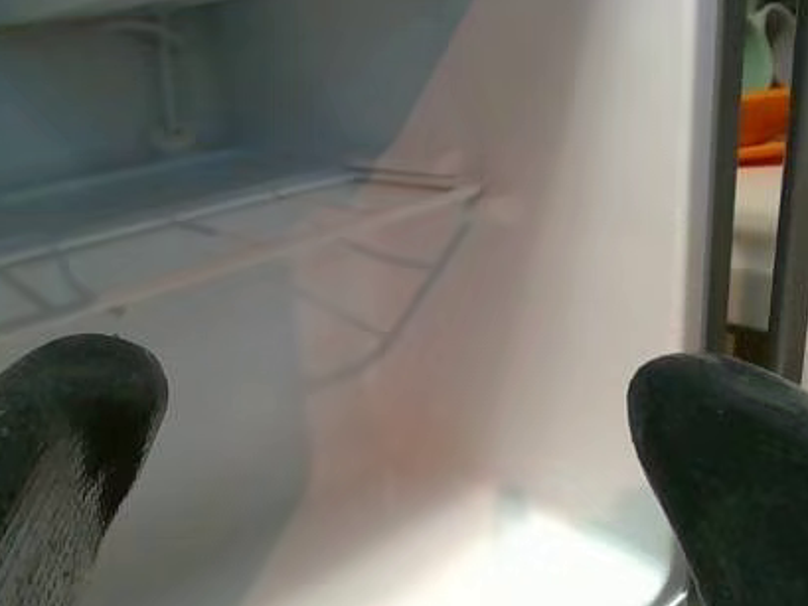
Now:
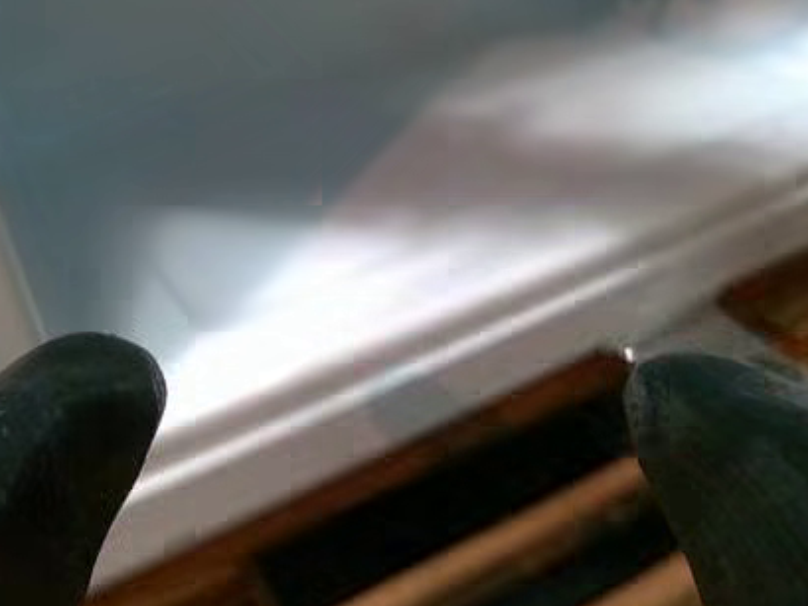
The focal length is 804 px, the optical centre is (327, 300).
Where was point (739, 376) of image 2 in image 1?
on the gripper
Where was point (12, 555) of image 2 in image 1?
on the gripper
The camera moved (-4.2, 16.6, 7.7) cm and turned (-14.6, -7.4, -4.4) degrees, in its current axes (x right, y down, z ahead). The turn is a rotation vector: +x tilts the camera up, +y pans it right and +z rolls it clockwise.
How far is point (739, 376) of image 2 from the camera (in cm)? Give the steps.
In image 1: it moves with the camera, so can't triangulate
Estimated depth ≈ 8.5 cm
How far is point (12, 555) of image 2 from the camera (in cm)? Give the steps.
In image 1: it moves with the camera, so can't triangulate
Estimated depth ≈ 6.7 cm
